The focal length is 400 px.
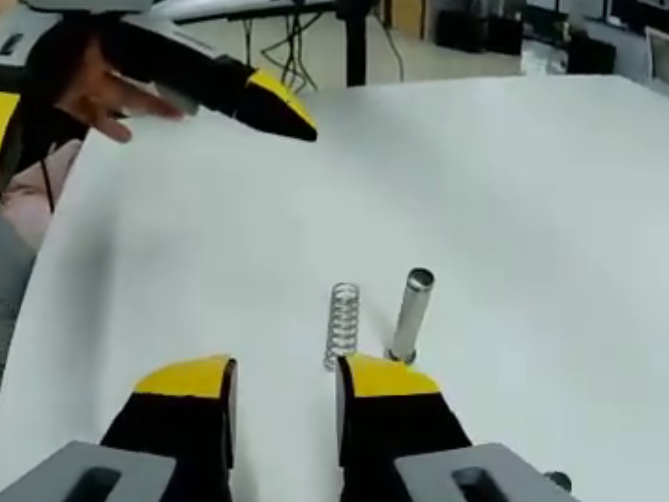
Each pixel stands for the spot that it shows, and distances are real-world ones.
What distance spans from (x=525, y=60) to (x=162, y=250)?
527.4 cm

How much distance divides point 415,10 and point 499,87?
15.669ft

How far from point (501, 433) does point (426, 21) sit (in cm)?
528.7

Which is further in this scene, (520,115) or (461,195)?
(520,115)

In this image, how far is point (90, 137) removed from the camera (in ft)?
1.343

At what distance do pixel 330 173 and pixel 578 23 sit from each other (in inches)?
209.93

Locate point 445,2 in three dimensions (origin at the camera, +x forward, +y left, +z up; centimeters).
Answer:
(420.8, -153.6, 304.8)

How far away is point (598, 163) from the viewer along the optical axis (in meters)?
0.380

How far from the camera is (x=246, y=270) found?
0.800ft

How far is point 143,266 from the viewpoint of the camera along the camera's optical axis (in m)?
0.240

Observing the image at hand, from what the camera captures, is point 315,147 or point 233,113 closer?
point 233,113

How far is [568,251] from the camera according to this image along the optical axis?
0.262 m

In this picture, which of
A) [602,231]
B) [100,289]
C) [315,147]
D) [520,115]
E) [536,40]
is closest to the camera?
[100,289]

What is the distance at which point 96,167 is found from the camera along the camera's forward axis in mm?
348

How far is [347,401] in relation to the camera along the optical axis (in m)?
0.087

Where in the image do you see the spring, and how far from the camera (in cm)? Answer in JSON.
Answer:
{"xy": [341, 326], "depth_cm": 20.9}

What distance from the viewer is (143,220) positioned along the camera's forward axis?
280 millimetres

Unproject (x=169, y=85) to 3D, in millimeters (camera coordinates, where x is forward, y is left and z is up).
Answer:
(191, 90, 90)
